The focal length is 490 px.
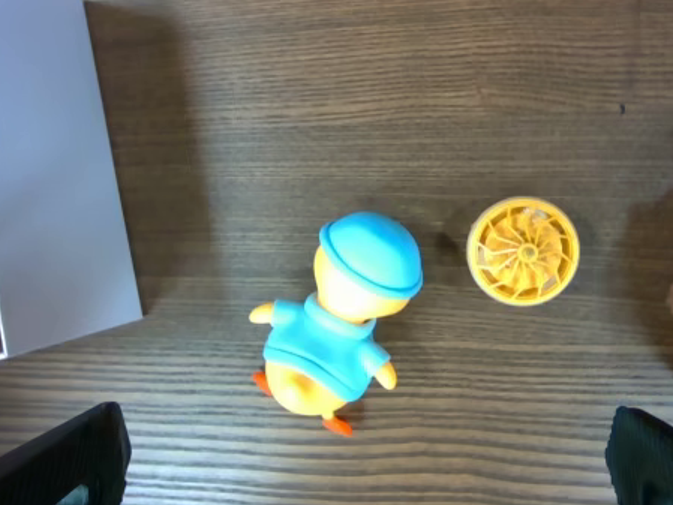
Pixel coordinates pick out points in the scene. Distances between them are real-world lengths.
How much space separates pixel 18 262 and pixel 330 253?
132 millimetres

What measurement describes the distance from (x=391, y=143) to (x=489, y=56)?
2.62 inches

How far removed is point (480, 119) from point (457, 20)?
0.173ft

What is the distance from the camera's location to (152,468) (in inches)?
11.60

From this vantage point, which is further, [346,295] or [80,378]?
[80,378]

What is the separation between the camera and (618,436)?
8.9 centimetres

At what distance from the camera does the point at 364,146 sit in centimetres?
25.9

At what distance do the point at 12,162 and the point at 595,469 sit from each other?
314 mm

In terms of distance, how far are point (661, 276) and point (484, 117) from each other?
0.391 ft

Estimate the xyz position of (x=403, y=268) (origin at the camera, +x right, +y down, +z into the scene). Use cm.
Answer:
(3.0, 0.7, 21.5)

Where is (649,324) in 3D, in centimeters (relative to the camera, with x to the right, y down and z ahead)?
(15.8, 3.6, 23.2)

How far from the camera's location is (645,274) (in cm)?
23.2

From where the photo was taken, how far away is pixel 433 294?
0.835 feet

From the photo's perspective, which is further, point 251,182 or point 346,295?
point 251,182

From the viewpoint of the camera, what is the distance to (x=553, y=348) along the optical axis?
24.3 centimetres

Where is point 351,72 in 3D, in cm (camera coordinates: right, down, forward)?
(0.9, -9.6, 25.9)

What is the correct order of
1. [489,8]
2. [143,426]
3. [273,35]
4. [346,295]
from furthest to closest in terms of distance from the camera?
[143,426]
[273,35]
[489,8]
[346,295]

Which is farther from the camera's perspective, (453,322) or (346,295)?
(453,322)

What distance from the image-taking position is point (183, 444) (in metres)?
0.289

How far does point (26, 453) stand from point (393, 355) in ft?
0.666

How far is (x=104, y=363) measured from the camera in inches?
11.73

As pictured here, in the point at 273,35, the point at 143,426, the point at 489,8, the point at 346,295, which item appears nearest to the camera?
the point at 346,295

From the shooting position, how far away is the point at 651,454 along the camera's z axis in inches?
3.04
